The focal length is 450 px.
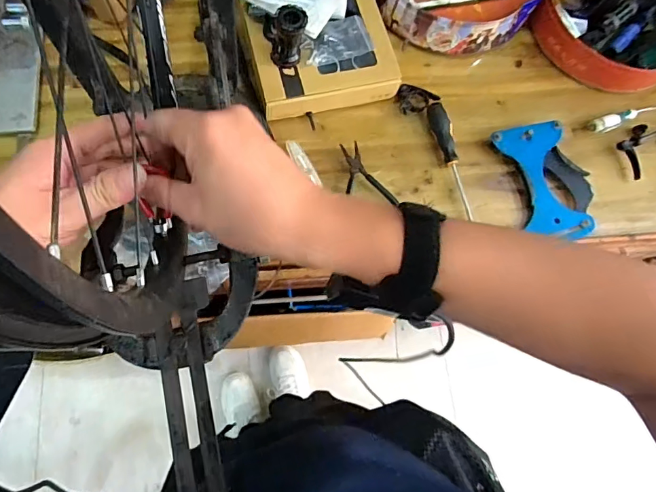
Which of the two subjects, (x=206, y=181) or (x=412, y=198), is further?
(x=412, y=198)

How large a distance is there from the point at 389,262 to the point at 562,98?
706 millimetres

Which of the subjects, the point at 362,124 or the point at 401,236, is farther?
the point at 362,124

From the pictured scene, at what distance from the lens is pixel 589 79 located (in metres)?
0.81

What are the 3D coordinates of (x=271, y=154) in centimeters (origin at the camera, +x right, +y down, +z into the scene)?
(-3.4, -5.4, 26.1)

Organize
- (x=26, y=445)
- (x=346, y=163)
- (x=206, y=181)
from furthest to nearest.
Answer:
1. (x=26, y=445)
2. (x=346, y=163)
3. (x=206, y=181)

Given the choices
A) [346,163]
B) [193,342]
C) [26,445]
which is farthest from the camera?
[26,445]

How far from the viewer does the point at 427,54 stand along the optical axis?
2.605ft

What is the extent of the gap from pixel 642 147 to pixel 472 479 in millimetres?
627

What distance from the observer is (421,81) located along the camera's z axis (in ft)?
2.63

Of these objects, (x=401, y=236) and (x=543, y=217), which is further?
(x=543, y=217)

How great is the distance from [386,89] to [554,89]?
309 mm

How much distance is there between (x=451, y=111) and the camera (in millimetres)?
803

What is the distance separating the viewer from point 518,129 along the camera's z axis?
74.5 cm

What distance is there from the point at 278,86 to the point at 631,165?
59.1 centimetres

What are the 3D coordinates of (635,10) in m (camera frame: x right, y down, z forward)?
(0.537, -0.417, 0.815)

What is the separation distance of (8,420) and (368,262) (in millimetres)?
1477

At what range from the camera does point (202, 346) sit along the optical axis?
303mm

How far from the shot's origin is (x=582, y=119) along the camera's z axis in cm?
79.4

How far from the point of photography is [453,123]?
0.79 meters

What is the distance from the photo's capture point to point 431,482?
1.186 feet

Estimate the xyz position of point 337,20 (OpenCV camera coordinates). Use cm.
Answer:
(1.3, -36.2, 69.9)

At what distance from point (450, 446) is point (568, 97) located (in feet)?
2.09
